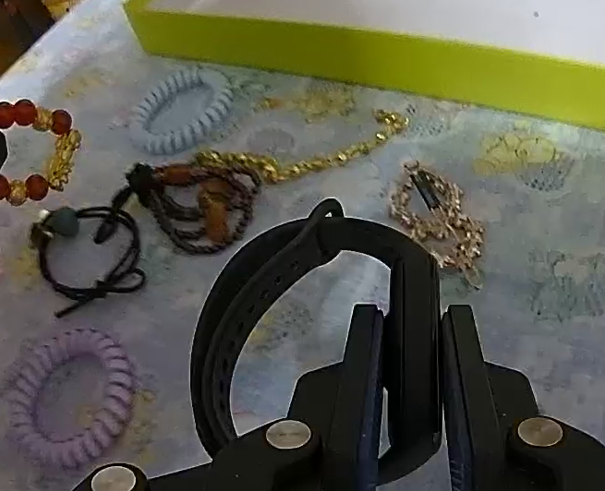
What's the spatial distance between the spot at pixel (191, 145) and the spot at pixel (127, 89), in centimetres?
7.7 cm
If you stretched a string from the spot at pixel (203, 204) straight to the spot at pixel (17, 20), how long would it be, in centimetres?
88.5 cm
In this picture, how far from the camera is the spot at pixel (203, 204), in centimetres?
22.1 cm
How far away from the viewer does the spot at pixel (191, 145) sit, in centimetres?
25.4 cm
The spot at pixel (79, 365) vs the spot at pixel (17, 20): is the first one nearer the camera? Answer yes or no.
yes
What's the depth to the spot at pixel (483, 221), in centimetres?
18.9 cm
